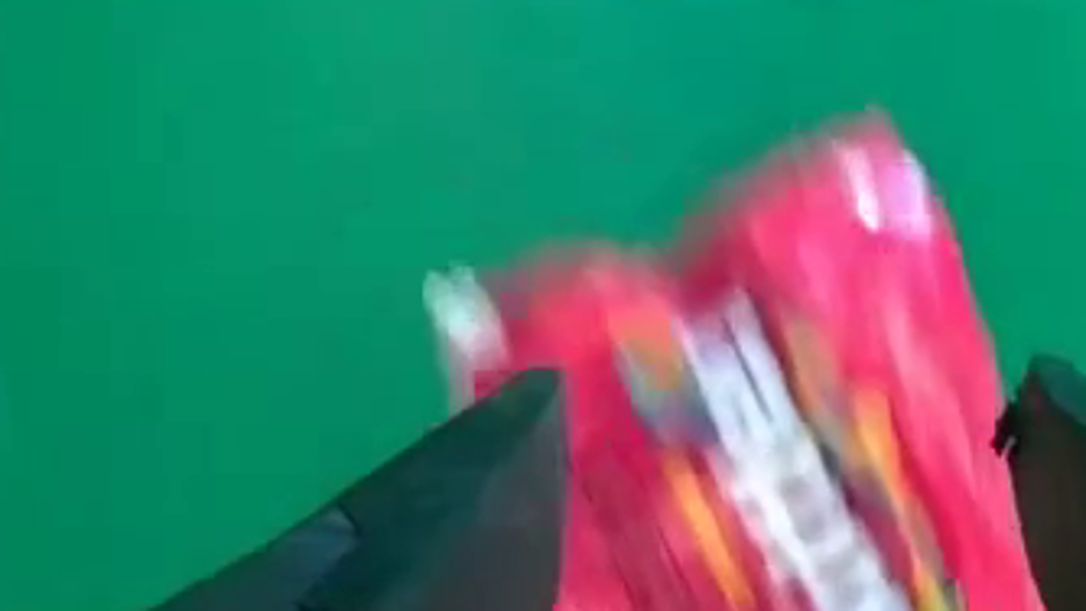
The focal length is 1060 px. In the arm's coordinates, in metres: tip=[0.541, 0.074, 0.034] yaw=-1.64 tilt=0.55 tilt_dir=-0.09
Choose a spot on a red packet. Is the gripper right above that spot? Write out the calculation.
Red packet: pixel (762, 469)
Going straight down, the gripper lands at: (779, 411)
Offset right in the picture ~ -0.002 m
Offset up in the picture ~ -0.008 m
Picture right, in the arm's axes = (cos(yaw), sin(yaw)) = (cos(-1.64), sin(-1.64)) = (-0.069, -0.998)
Picture up, in the arm's axes = (-sin(yaw), cos(yaw)) = (0.998, -0.069)
Move = offset right * picture right + offset up * picture up = -0.002 * (-0.069, -0.998) + (-0.008) * (0.998, -0.069) = (-0.008, 0.003) m
Target = tip + move = (0.541, 0.074) + (-0.008, 0.003) = (0.533, 0.077) m
Length of the move = sqrt((-0.008)**2 + 0.003**2) = 0.009 m
Lined up (within 0.02 m)? 0.009 < 0.02, so yes
